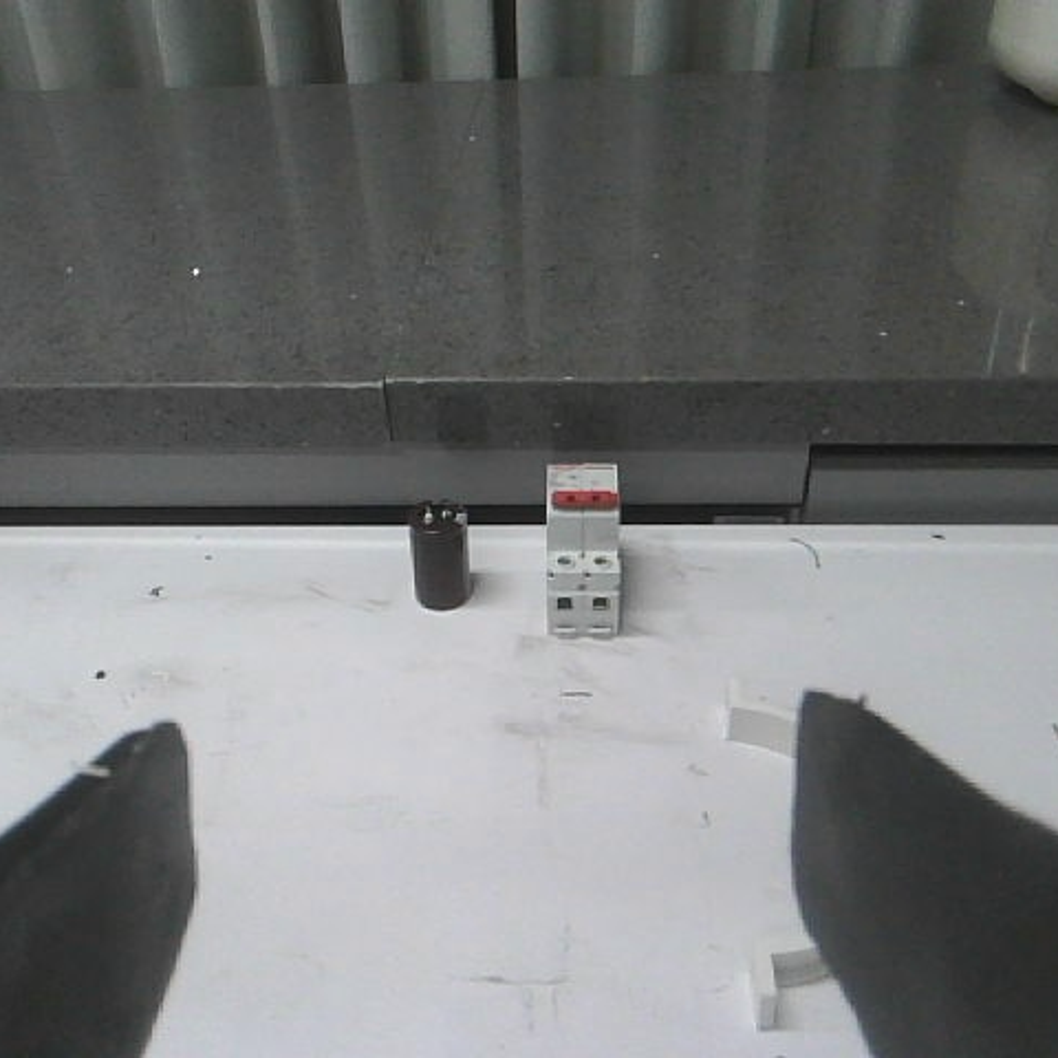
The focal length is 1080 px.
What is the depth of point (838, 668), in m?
0.513
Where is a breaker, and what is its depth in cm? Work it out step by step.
Pixel: (583, 490)
Edges: (584, 463), (584, 633)
Apparent size = 633 − 463 = 170 px
True size ≈ 8.4 cm
Depth = focal length × true size ÷ apparent size = 1080 × 8.4 ÷ 170 = 53.4 cm
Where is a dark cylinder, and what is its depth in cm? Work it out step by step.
Pixel: (435, 523)
Edges: (436, 500), (443, 608)
Apparent size = √((443 − 436)² + (608 − 500)²) = 108 px
True size ≈ 5.8 cm
Depth = focal length × true size ÷ apparent size = 1080 × 5.8 ÷ 108 = 58.0 cm
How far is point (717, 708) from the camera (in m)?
0.497
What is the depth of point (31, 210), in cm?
82.5
